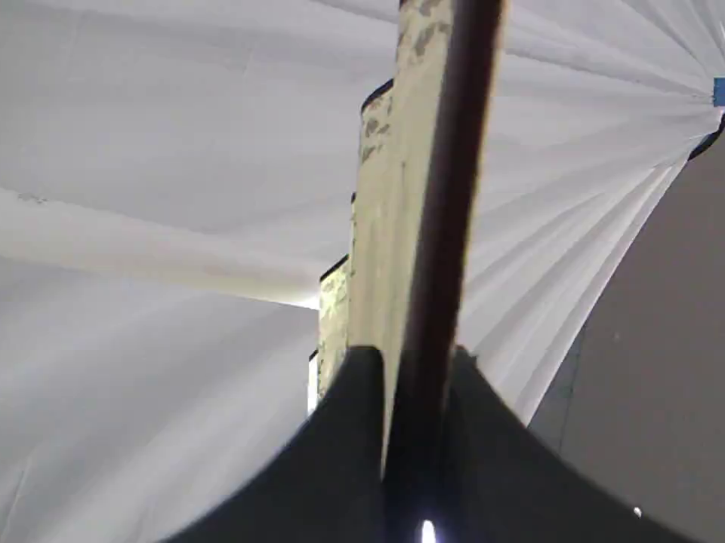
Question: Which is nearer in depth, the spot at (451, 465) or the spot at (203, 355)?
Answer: Looks like the spot at (451, 465).

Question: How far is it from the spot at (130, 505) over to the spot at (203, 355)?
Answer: Somewhere around 0.31 m.

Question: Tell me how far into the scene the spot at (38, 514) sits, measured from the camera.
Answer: That's 1.25 m.

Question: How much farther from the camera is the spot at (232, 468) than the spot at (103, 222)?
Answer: The gap is 0.99 m.

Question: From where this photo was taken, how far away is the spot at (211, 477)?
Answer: 1.32 m from the camera.

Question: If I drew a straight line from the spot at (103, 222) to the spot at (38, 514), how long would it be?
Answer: 1.11 m or so.

